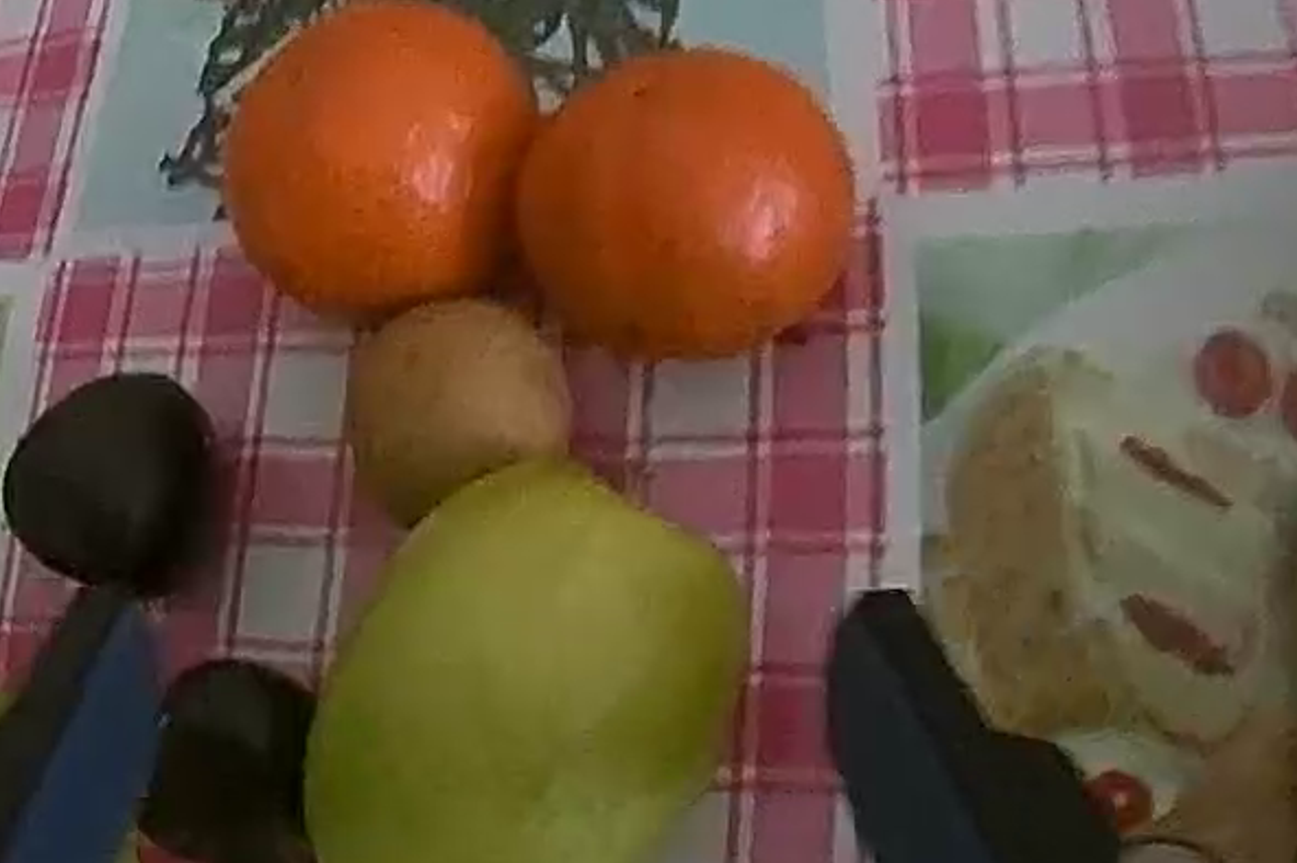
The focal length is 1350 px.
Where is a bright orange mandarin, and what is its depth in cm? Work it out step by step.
Location: (371, 154)
Edge pixels: (229, 125), (511, 188)
Size in the image = √((511 − 229)² + (188 − 125)²) = 289 px
Actual size ≈ 3.5 cm
Depth = focal length × actual size / size in the image = 1350 × 3.5 / 289 = 16.3 cm
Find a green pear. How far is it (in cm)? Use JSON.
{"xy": [529, 697], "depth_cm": 11.6}
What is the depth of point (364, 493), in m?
0.167
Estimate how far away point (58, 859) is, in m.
0.083
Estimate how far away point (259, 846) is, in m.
0.138
